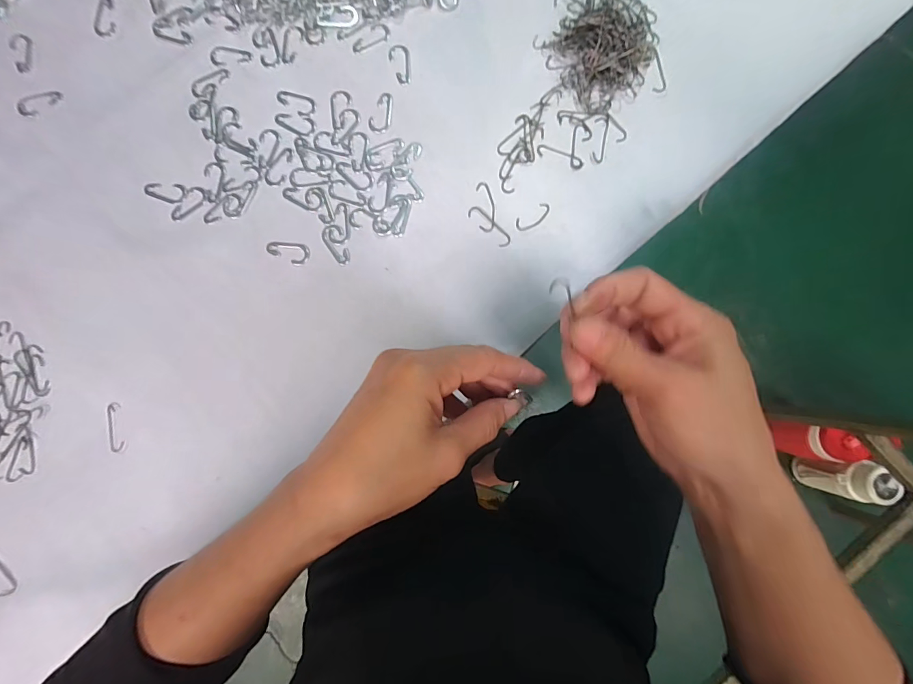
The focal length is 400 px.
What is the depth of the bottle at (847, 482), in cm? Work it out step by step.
Opposite edges: (791, 470), (905, 489)
True size ≈ 27.6 cm
Apparent size = sqrt((905 - 791)^2 + (489 - 470)^2) = 116 px
Distance = focal length * true size / apparent size = 400 * 27.6 / 116 = 95.2 cm
